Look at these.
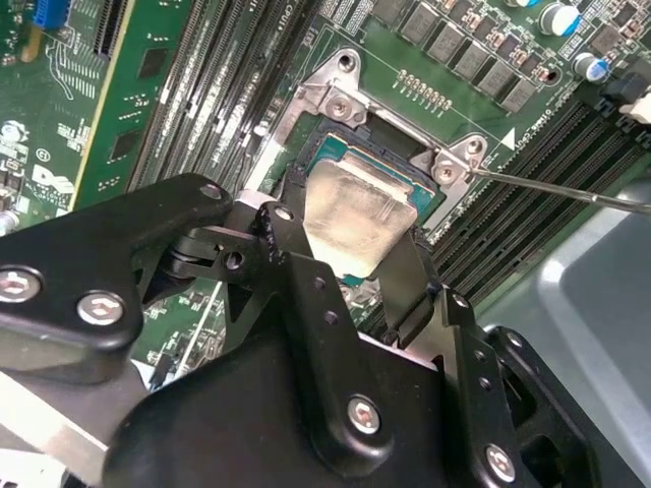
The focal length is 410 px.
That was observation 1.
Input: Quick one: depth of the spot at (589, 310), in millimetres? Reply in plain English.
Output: It's about 153 mm away.
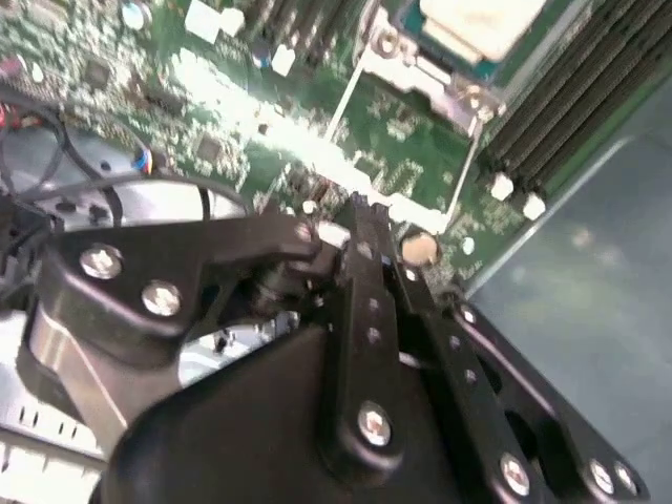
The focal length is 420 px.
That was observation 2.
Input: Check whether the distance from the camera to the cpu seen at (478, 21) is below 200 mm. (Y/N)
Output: Y
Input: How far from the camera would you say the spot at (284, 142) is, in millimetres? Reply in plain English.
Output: 204 mm, roughly.
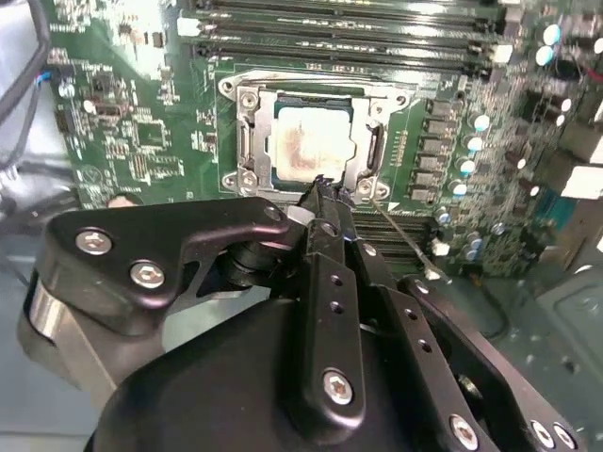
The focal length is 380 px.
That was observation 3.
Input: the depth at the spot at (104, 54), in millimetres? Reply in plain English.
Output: 192 mm.
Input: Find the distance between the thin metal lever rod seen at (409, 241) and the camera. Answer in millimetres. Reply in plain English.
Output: It's roughly 244 mm from the lens.
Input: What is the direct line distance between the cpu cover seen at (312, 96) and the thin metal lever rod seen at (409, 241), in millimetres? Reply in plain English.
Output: It comes to 112 mm.
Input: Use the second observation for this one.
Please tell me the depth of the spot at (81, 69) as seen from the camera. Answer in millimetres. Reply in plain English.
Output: Roughly 189 mm.
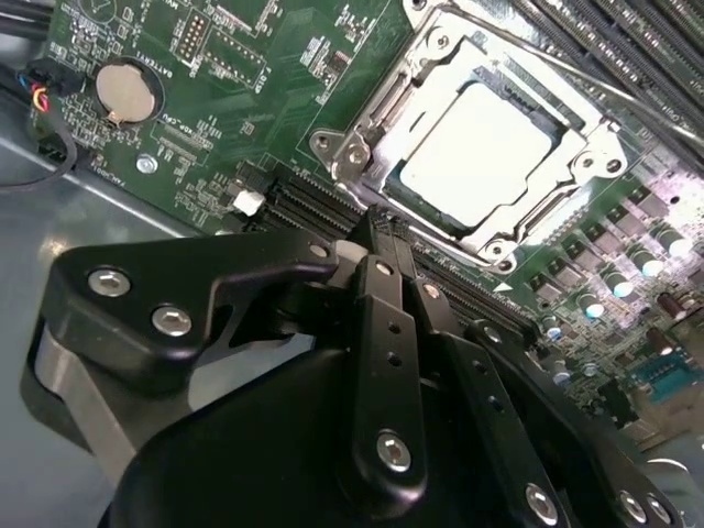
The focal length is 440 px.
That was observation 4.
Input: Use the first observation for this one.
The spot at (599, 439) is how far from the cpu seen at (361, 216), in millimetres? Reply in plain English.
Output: About 92 mm.
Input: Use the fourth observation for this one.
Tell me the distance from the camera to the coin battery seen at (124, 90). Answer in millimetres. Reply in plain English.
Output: Maybe 148 mm.
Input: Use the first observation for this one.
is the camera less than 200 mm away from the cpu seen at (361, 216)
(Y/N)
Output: Y
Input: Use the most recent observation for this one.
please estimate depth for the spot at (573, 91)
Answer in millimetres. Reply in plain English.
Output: That's 147 mm.
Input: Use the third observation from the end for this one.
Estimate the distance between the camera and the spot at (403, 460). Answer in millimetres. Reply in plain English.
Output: Its depth is about 67 mm.
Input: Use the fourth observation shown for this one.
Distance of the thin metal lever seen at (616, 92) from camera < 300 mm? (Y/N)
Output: Y
